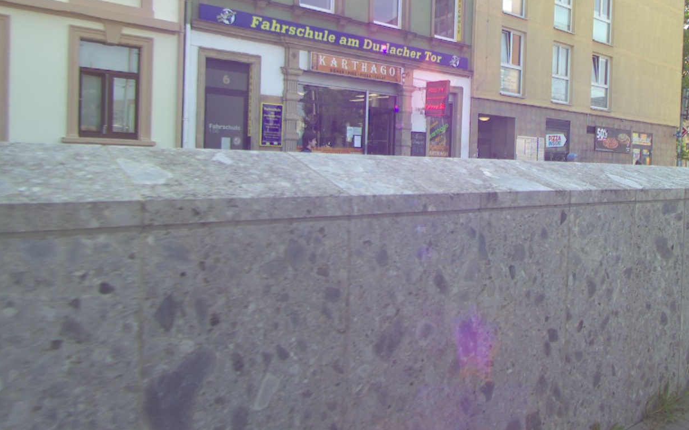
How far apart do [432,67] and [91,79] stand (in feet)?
30.3

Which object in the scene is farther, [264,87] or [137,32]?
[264,87]

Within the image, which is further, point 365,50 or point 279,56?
point 365,50

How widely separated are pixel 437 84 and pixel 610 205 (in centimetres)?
1374

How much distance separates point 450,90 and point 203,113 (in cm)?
806

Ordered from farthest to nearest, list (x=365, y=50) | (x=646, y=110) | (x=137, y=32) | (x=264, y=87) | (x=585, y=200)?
1. (x=646, y=110)
2. (x=365, y=50)
3. (x=264, y=87)
4. (x=137, y=32)
5. (x=585, y=200)

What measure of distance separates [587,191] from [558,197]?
0.24 meters

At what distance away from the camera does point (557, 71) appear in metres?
20.2

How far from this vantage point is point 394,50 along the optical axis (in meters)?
15.6

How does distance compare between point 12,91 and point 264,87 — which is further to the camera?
point 264,87

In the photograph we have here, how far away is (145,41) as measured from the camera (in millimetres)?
12125

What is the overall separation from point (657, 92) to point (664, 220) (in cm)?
2583

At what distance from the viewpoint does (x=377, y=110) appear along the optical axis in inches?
782

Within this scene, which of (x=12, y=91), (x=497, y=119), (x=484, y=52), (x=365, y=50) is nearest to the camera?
(x=12, y=91)

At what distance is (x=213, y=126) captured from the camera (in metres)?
13.3

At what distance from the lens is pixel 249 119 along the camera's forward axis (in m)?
13.8

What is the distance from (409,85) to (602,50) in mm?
10764

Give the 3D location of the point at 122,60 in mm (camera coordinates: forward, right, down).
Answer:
(12299, -4666, -3173)

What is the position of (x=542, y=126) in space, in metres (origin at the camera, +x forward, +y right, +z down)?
(19.94, 7.34, -3.14)

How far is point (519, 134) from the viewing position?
19228 millimetres

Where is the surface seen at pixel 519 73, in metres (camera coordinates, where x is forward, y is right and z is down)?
(19.14, 6.24, -4.84)

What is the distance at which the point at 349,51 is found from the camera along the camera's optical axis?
14.7m

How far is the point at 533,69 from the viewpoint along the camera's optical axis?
757 inches
